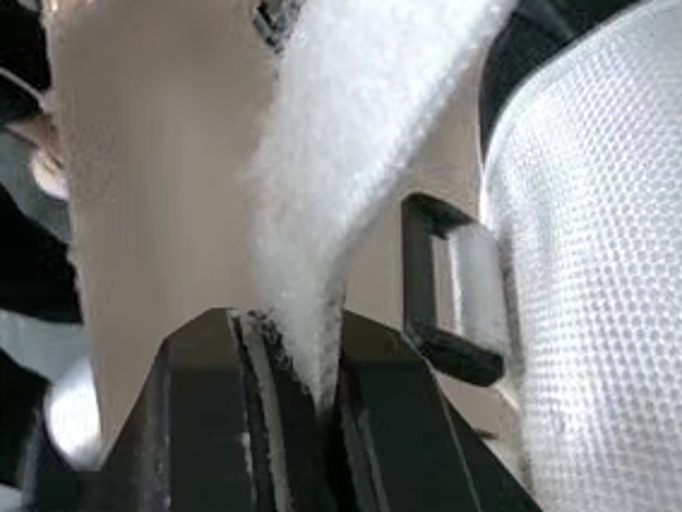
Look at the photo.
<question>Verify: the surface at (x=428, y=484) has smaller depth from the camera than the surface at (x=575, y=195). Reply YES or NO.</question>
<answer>YES</answer>
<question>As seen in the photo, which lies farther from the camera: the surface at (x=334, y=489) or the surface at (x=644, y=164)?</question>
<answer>the surface at (x=644, y=164)</answer>
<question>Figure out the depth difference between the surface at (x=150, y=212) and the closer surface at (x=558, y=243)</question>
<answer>11.0 centimetres</answer>
